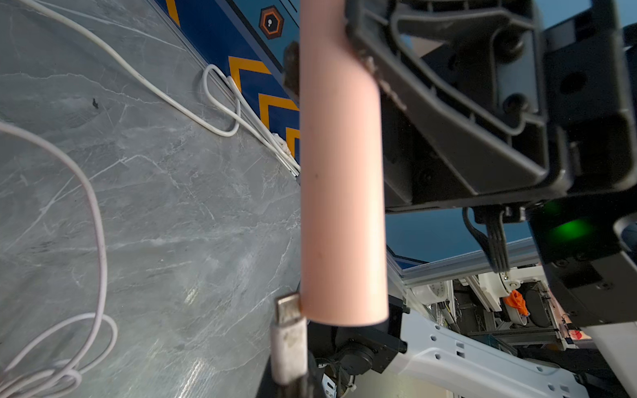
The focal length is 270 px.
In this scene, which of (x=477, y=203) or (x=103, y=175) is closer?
(x=477, y=203)

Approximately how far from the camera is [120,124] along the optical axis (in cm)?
31.5

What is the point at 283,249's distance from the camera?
447 mm

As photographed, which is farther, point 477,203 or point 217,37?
point 217,37

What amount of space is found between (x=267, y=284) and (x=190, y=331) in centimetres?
12.6

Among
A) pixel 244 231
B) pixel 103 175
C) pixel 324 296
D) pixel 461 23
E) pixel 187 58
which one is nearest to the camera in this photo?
pixel 324 296

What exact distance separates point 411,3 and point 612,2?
0.072 metres

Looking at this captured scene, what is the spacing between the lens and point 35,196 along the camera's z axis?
232mm

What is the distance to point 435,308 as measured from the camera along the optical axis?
2.576 feet

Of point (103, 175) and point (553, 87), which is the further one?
point (103, 175)

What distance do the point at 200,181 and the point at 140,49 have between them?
19.7cm

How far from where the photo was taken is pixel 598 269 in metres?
0.175

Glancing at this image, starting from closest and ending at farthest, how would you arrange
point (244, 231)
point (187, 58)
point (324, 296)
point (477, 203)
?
point (324, 296)
point (477, 203)
point (244, 231)
point (187, 58)

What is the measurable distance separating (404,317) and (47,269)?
0.371m

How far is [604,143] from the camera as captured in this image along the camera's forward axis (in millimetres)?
104

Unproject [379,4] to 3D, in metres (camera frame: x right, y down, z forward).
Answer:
(0.016, -0.049, 0.078)

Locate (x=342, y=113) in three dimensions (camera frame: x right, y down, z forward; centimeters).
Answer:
(0.6, -2.1, 7.6)

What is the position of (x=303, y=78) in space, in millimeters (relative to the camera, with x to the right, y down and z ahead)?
(-5, -33, 81)

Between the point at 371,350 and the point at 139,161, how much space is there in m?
0.348

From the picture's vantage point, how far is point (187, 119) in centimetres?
39.4

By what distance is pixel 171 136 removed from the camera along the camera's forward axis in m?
0.363

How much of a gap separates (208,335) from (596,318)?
337 millimetres

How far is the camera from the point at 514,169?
0.097 m
